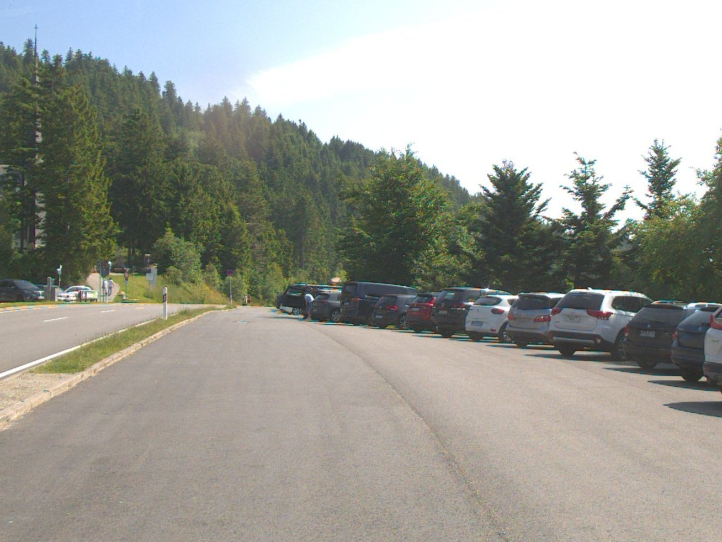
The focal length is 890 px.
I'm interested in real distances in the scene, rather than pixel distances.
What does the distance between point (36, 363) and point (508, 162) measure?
39.2 meters

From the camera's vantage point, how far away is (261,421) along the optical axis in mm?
9786

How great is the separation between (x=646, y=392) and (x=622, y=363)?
6.73 meters

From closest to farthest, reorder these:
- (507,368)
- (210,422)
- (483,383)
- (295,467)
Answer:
(295,467) → (210,422) → (483,383) → (507,368)

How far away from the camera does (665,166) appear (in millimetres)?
40785

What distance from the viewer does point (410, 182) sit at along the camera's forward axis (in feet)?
168

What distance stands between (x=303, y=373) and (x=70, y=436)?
21.6 ft

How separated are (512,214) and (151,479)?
37466mm

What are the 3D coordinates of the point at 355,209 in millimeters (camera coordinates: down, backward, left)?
(-3907, -59565, 344)

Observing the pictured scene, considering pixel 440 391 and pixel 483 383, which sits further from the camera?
pixel 483 383

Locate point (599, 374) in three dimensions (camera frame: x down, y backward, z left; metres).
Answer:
(1.85, -16.68, -4.49)

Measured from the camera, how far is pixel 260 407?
1088cm

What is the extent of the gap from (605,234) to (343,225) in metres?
24.0

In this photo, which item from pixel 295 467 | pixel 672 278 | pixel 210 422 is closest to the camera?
pixel 295 467

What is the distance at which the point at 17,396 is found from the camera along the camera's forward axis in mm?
10620

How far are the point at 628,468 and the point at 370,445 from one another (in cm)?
235

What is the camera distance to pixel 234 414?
34.1ft

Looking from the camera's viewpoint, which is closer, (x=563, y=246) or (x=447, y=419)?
(x=447, y=419)

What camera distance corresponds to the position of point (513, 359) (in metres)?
19.4

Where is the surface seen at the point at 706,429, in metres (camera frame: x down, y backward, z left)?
(1.70, -10.03, -3.92)

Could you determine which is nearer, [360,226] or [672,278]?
[672,278]

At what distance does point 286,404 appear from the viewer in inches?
437

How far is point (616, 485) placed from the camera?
711cm
